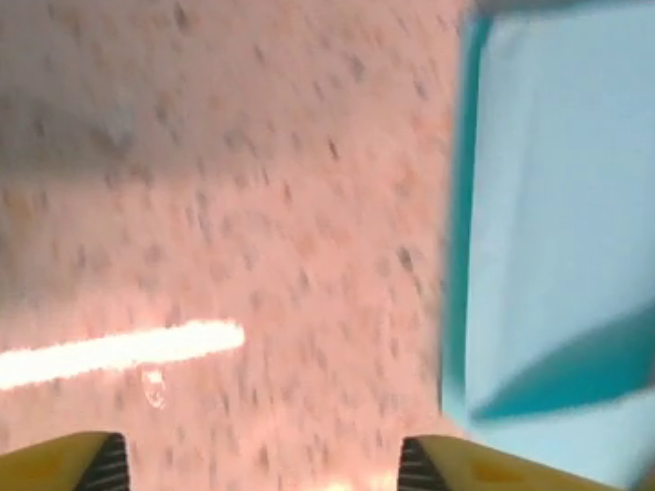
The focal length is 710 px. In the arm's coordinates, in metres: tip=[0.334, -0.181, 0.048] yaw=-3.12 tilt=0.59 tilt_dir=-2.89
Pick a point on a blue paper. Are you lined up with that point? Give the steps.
Blue paper: pixel (586, 97)
Spot straight below the gripper: (142, 338)
Error right in the image ≈ 0.115 m
Error up in the image ≈ 0.031 m
Image right, in the arm's axes = (cos(yaw), sin(yaw)) = (cos(-3.12), sin(-3.12)) = (-1.000, -0.022)
Image up, in the arm's axes = (-sin(yaw), cos(yaw)) = (0.022, -1.000)
Move = error right * image right + error up * image up = 0.115 * (-1.000, -0.022) + 0.031 * (0.022, -1.000) = (-0.114, -0.034) m
Target = tip + move = (0.334, -0.181) + (-0.114, -0.034) = (0.220, -0.215) m
Length of the move = sqrt((-0.114)^2 + (-0.034)^2) = 0.119 m
Lined up (within 0.02 m)? 0.119 >= 0.02, so no
